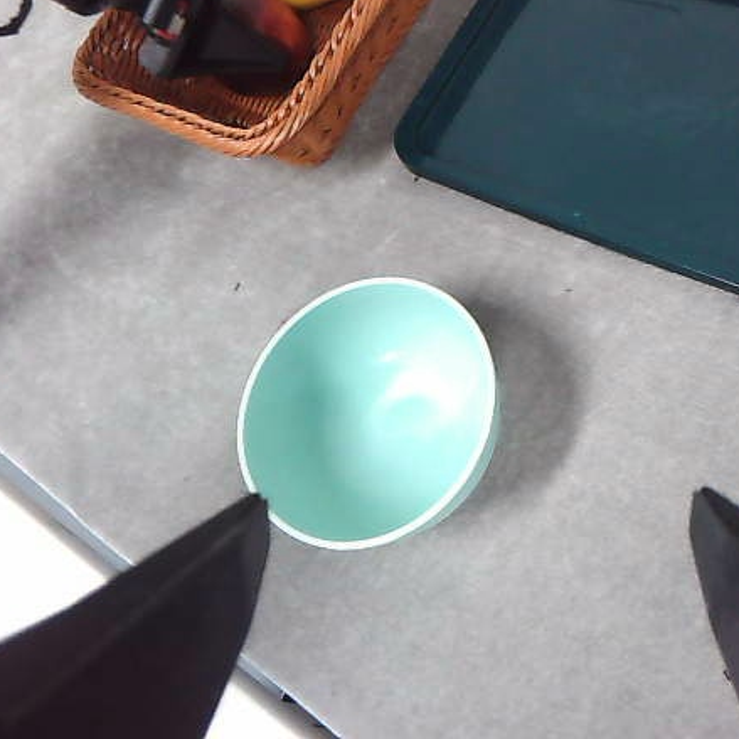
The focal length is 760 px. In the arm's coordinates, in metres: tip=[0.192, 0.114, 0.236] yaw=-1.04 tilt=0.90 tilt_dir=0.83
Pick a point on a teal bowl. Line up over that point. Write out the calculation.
Teal bowl: at (369, 411)
Where the gripper would land: (666, 642)
Offset right in the image ≈ -0.130 m
Offset up in the image ≈ 0.106 m
Image right, in the arm's axes = (cos(yaw), sin(yaw)) = (cos(-1.04), sin(-1.04)) = (0.506, -0.862)
Image up, in the arm's axes = (-sin(yaw), cos(yaw)) = (0.862, 0.506)
Move = offset right * image right + offset up * image up = -0.130 * (0.506, -0.862) + 0.106 * (0.862, 0.506) = (0.026, 0.166) m
Goal = tip + move = (0.192, 0.114) + (0.026, 0.166) = (0.218, 0.280) m
Length of the move = sqrt(0.026^2 + 0.166^2) = 0.168 m
Lined up to begin with (within 0.02 m)? 0.168 >= 0.02, so no
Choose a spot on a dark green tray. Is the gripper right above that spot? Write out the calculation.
Dark green tray: at (685, 118)
Where the gripper would land: (666, 642)
Offset right in the image ≈ 0.038 m
Offset up in the image ≈ 0.245 m
Image right, in the arm's axes = (cos(yaw), sin(yaw)) = (cos(-1.04), sin(-1.04)) = (0.506, -0.862)
Image up, in the arm's axes = (-sin(yaw), cos(yaw)) = (0.862, 0.506)
Move = offset right * image right + offset up * image up = 0.038 * (0.506, -0.862) + 0.245 * (0.862, 0.506) = (0.230, 0.091) m
Goal = tip + move = (0.192, 0.114) + (0.230, 0.091) = (0.422, 0.205) m
Length of the move = sqrt(0.230^2 + 0.091^2) = 0.247 m
Lined up (within 0.02 m)? 0.247 >= 0.02, so no
